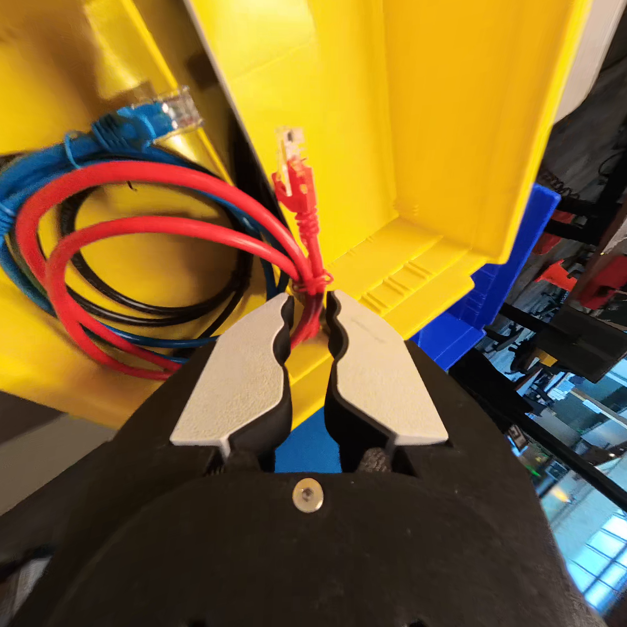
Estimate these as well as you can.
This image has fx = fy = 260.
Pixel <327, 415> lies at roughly 83 millimetres from the camera.
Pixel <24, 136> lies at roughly 114 millimetres from the camera.
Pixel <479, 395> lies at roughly 1013 millimetres from the camera.
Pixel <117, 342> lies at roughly 160 millimetres from the camera.
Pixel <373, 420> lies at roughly 67 millimetres from the camera.
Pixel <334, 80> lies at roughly 166 millimetres from the camera.
